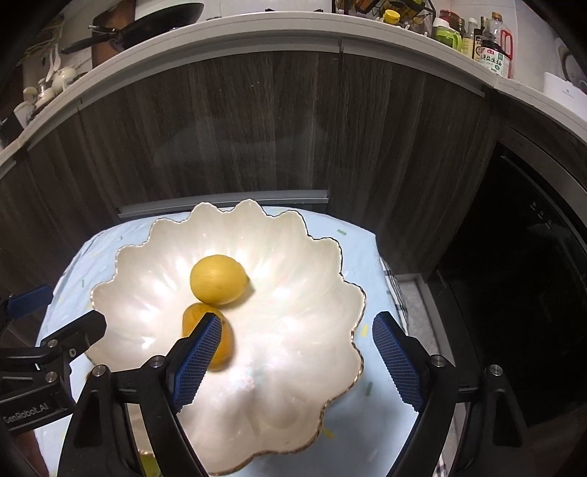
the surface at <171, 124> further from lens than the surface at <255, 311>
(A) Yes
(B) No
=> (A) Yes
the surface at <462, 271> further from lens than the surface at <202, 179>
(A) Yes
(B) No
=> (A) Yes
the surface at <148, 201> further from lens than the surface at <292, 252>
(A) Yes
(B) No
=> (A) Yes
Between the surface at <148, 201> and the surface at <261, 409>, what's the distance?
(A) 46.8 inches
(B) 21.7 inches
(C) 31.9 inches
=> (B) 21.7 inches
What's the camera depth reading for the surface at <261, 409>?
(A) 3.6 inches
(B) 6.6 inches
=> (B) 6.6 inches
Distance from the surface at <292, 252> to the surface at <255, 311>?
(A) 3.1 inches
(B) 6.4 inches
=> (A) 3.1 inches
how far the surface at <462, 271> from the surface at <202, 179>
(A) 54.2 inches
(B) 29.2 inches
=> (B) 29.2 inches
